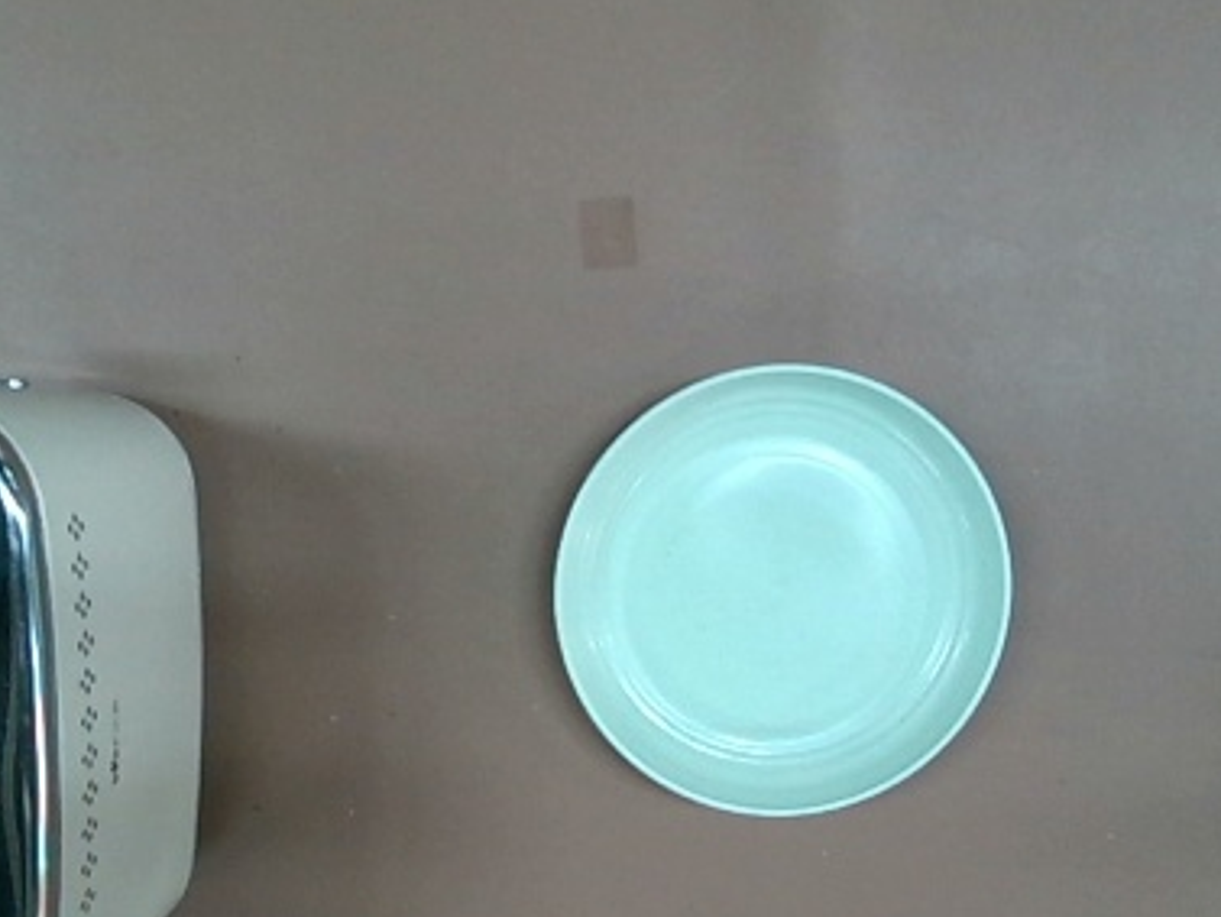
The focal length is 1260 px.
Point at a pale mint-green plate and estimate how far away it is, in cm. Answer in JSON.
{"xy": [782, 565], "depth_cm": 56.0}
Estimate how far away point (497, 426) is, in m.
0.559
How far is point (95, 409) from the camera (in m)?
0.488
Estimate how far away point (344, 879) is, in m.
0.591
